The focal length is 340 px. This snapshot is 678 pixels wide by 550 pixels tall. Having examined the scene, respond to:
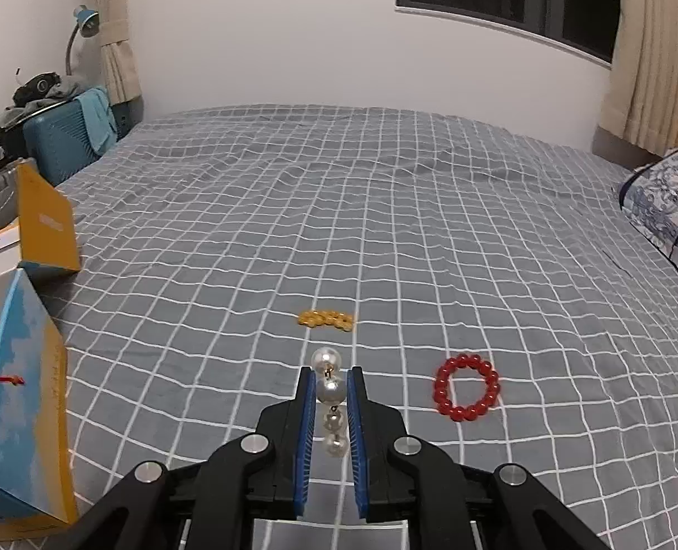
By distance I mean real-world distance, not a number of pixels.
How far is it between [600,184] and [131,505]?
1.142 meters

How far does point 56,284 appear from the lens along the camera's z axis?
397mm

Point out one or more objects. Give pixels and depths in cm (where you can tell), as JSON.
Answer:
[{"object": "small amber bead bracelet", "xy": [327, 318]}, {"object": "red bead bracelet", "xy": [467, 386]}, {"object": "pearl strand", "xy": [329, 392]}, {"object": "bed", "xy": [437, 222], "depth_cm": 59.5}]

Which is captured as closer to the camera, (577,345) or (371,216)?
(577,345)

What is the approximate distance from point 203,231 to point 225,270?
136mm

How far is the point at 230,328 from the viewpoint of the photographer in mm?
357

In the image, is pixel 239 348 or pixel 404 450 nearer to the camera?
pixel 404 450

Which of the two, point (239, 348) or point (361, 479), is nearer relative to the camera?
point (361, 479)

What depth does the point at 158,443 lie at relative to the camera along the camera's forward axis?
9.52 inches

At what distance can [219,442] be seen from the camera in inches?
9.81

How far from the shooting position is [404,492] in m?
0.064

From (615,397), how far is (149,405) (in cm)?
49.3

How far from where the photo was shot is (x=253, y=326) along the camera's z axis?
1.179 ft

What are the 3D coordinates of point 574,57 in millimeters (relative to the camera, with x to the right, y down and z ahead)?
(806, -764, 787)

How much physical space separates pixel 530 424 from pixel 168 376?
0.355 metres

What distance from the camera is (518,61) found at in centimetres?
85.9

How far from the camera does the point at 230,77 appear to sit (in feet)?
3.351

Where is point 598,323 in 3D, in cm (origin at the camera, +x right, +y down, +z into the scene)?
(35.7, 6.1, 36.8)
